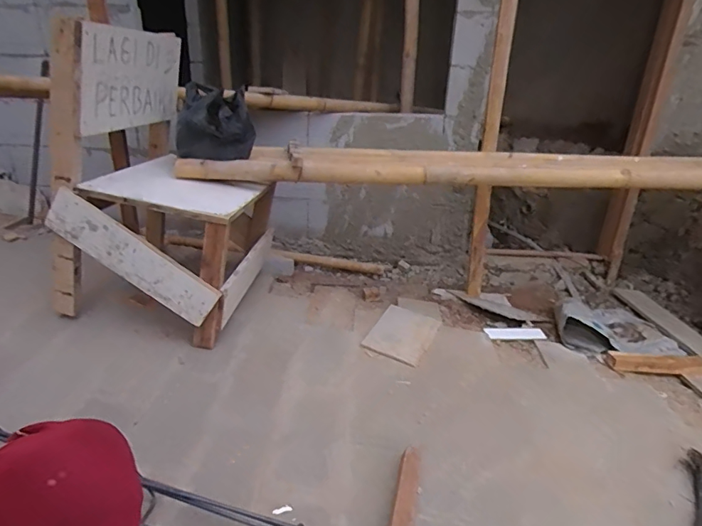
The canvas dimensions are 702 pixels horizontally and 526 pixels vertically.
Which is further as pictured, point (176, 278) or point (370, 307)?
point (370, 307)

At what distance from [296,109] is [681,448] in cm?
169.2

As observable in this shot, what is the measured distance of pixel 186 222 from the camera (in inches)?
84.56

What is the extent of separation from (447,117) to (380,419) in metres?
1.388

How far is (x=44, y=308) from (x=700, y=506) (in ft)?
5.375

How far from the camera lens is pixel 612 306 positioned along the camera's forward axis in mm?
1970

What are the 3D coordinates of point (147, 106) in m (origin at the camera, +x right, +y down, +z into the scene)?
(-0.596, -0.457, 1.345)

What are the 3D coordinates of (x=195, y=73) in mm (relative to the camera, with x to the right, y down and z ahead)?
(-861, -1045, 2549)

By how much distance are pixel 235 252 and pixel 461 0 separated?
1.320 meters

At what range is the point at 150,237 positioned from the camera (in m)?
1.590

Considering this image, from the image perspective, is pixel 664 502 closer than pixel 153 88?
Yes

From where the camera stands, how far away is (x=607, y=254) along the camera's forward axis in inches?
85.29

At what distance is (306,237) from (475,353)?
1.065 meters

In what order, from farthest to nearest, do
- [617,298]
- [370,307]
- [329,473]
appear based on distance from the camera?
1. [617,298]
2. [370,307]
3. [329,473]

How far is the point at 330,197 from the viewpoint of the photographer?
2.143m

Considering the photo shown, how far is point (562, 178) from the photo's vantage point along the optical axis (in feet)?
4.761

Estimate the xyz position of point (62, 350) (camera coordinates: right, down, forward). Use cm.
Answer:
(-75.6, 22.8, 119.4)

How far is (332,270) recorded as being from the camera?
7.060ft

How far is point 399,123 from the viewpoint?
2048mm

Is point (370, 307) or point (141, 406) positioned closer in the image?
point (141, 406)

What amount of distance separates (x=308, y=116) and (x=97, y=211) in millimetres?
1109

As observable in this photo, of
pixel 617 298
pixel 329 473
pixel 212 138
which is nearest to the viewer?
pixel 329 473

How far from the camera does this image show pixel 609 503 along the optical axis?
97.4 centimetres
